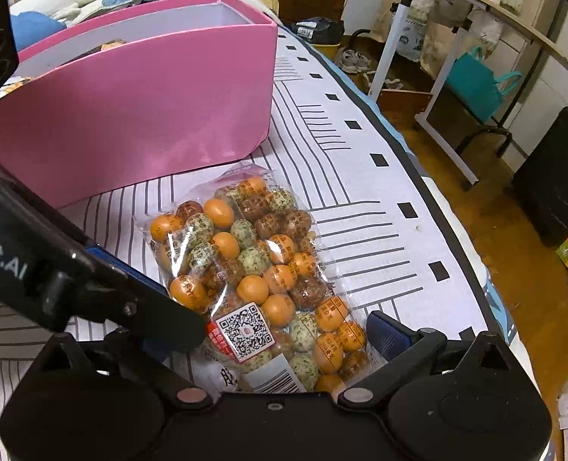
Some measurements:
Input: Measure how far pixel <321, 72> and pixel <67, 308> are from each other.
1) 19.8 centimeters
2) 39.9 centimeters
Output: 2
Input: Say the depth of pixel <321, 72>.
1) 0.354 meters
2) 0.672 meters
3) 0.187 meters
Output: 1
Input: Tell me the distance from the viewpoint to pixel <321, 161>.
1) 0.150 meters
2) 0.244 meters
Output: 2
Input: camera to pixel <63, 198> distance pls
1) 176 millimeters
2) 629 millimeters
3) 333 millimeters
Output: 1
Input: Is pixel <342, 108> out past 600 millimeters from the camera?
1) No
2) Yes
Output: 1
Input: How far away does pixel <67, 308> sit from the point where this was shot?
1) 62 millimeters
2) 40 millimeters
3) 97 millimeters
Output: 1
